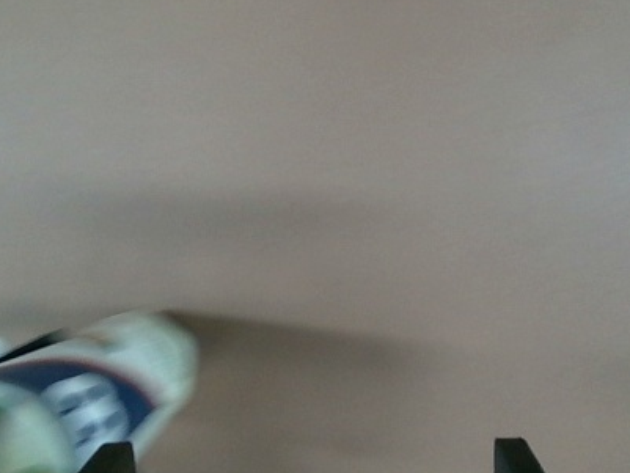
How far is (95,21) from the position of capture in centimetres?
41.0

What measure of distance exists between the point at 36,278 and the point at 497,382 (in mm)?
319

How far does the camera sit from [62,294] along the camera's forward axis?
43.1 centimetres

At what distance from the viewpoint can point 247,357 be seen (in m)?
0.41

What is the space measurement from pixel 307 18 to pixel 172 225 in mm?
161

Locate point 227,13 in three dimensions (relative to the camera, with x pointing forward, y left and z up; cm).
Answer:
(39.2, 5.6, 14.3)

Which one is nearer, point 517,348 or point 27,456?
point 27,456

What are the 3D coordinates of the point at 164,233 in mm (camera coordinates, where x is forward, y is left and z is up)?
(412, 100, 2)

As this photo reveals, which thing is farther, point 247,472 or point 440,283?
point 247,472

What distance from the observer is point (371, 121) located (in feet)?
1.25

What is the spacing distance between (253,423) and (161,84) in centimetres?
23.3

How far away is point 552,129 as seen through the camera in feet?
1.18

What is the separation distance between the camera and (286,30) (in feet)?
1.27

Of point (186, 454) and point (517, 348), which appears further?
point (186, 454)

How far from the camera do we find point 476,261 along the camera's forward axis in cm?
37.5

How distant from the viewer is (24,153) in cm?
42.8

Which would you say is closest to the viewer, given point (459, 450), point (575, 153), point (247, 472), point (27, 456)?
point (27, 456)

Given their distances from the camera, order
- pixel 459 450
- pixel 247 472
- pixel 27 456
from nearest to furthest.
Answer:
pixel 27 456 → pixel 459 450 → pixel 247 472

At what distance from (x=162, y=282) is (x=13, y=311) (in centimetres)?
11.4

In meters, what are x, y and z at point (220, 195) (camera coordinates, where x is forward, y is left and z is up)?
(0.402, 0.061, 0.027)

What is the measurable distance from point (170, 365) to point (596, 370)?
0.839 ft

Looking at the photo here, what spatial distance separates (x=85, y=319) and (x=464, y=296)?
25.7 centimetres

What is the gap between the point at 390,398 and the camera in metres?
0.39
